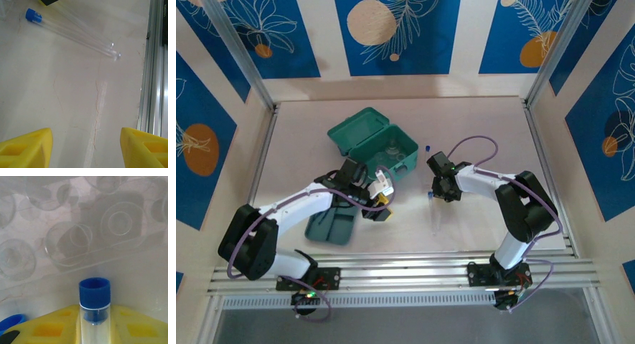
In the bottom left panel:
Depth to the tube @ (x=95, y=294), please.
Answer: 0.079m
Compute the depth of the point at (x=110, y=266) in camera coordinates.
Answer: 0.087m
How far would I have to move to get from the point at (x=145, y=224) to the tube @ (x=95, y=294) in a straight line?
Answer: 0.041m
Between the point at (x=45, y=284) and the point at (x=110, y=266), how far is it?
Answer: 0.037m
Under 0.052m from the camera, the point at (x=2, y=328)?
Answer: No
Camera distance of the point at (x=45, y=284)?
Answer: 0.095m
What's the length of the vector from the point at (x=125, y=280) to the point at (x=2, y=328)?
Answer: 0.072m
